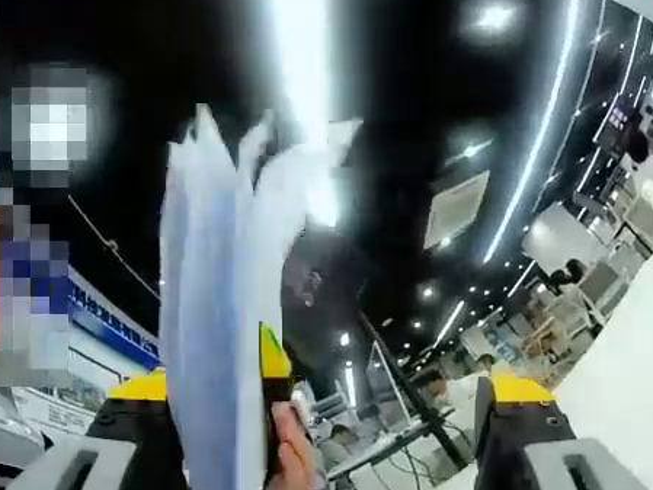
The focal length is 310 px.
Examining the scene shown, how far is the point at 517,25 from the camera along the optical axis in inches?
78.03

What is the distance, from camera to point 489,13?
1844mm

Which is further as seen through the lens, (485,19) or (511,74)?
(511,74)

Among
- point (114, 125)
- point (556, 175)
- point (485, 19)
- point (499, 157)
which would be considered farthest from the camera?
point (556, 175)

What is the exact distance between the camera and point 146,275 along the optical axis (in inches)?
94.78

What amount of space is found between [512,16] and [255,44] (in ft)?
8.03

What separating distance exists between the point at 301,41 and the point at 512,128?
9.447 ft

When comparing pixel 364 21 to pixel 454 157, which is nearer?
pixel 364 21

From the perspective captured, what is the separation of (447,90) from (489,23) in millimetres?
833

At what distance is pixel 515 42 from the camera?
6.999ft

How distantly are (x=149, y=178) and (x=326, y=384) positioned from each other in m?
3.95

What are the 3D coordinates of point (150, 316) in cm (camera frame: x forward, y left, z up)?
(266.7, 177.4, -72.3)

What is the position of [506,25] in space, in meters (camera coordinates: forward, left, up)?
(1.964, -1.711, 2.088)

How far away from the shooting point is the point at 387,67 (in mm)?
2003

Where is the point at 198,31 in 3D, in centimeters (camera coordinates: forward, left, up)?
(134.1, 74.8, 123.5)

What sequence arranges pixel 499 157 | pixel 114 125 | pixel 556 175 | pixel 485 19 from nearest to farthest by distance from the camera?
pixel 114 125 < pixel 485 19 < pixel 499 157 < pixel 556 175

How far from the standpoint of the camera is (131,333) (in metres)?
2.15

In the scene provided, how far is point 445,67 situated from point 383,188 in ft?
4.25

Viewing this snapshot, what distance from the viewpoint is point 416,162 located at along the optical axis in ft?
9.17

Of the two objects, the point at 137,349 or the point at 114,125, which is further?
the point at 137,349

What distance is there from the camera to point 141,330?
2.37m

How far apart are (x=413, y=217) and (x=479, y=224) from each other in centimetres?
141.6

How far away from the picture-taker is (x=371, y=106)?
2.21 m
